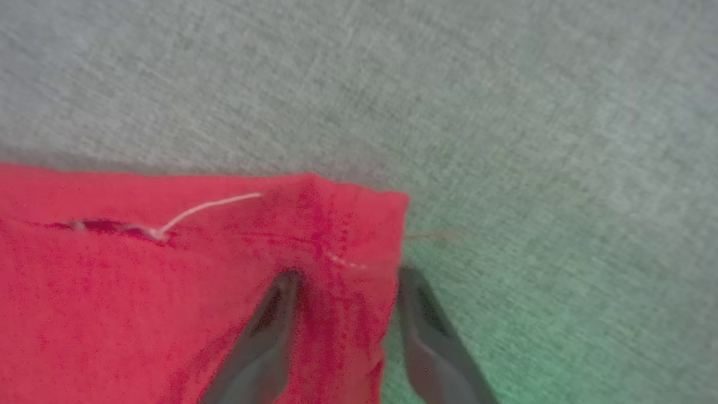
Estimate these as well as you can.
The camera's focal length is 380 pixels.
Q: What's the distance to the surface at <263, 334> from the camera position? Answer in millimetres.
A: ~78 mm
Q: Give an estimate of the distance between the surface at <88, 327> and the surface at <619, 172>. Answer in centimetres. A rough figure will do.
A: ~14 cm
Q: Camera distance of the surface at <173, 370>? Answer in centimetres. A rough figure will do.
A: ~10 cm
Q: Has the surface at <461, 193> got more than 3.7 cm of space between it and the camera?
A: yes
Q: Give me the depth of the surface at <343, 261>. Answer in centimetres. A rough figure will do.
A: ~9 cm
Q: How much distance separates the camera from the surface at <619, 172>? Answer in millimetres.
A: ~91 mm
